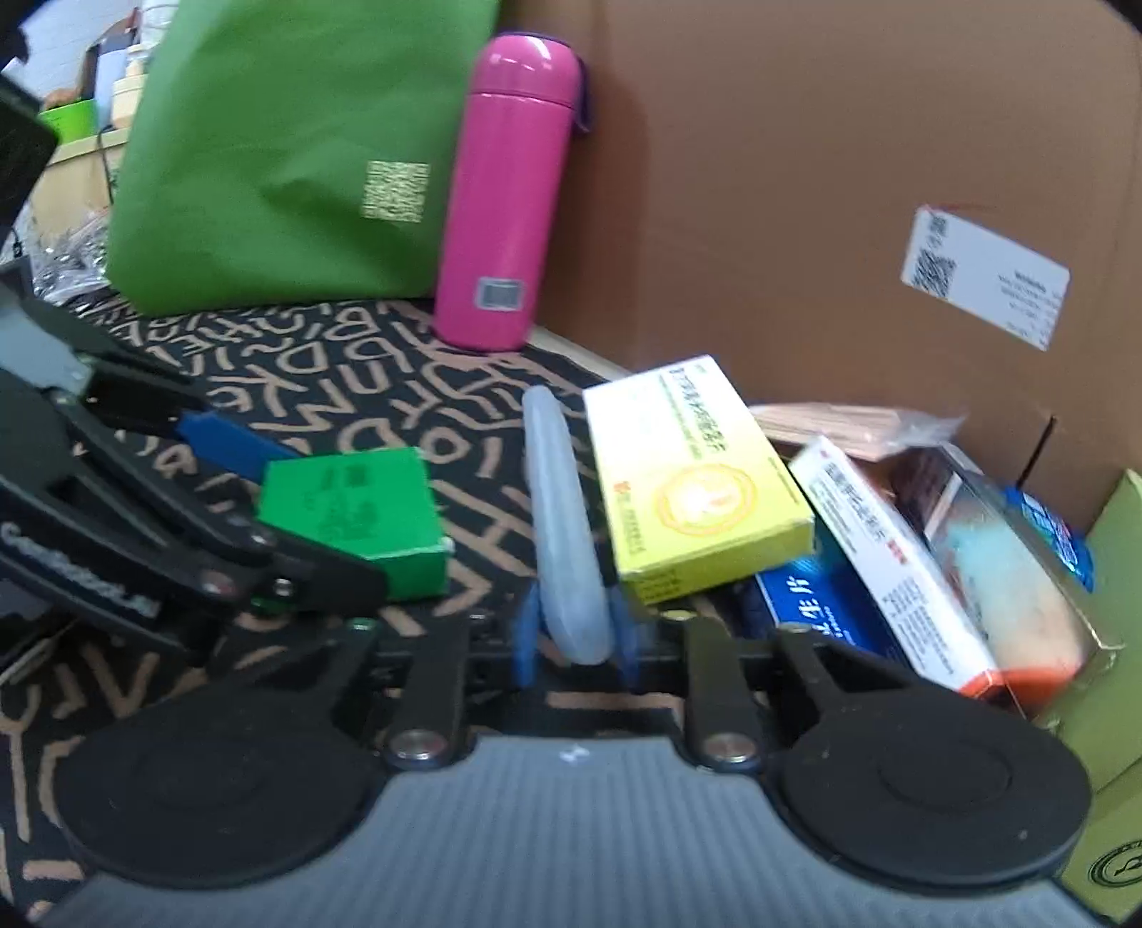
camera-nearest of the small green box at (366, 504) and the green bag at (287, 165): The small green box
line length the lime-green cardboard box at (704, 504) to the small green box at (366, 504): 4 inches
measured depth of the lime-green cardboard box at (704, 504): 7 inches
